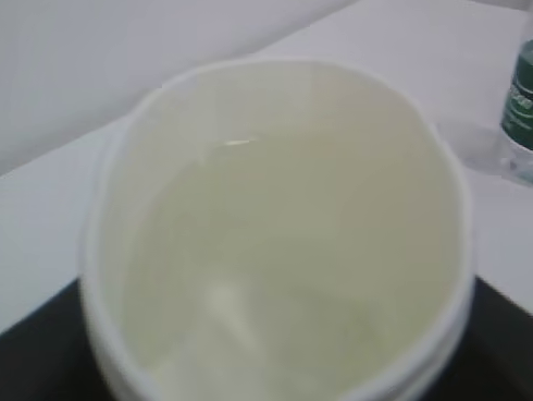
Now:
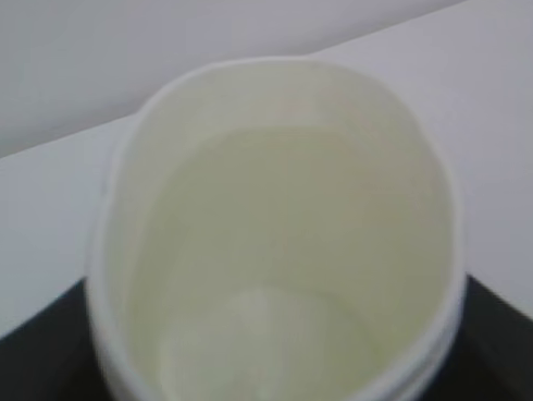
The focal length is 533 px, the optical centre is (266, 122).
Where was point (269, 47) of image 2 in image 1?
[32, 136]
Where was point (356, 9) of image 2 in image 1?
[138, 77]
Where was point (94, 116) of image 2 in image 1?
out of view
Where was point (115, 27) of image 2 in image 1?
out of view
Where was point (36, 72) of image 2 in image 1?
out of view
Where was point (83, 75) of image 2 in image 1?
out of view
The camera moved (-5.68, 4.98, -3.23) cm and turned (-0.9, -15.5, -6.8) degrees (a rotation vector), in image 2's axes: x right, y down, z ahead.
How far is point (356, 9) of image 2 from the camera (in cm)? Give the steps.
In image 1: (138, 77)
Lens distortion: small
With the camera's turn undone = (138, 77) rotated by (0.9, 15.5, 6.8) degrees = (291, 64)
Disparity in x = 291 - 356 = -65 px
Pixels from centre = 291 - 266 = 25 px
Depth = (focal length * move right - pixels from centre * move ahead) / disparity = (533 * (-5.68) - 25 * (-3.23)) / (-65) = (-3027.44 - (-80.75)) / (-65) = -2946.69 / (-65) = 45.3 cm
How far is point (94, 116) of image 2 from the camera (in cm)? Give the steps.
In image 1: out of view, so can't triangulate
Depth by eye ≈ 36.0 cm
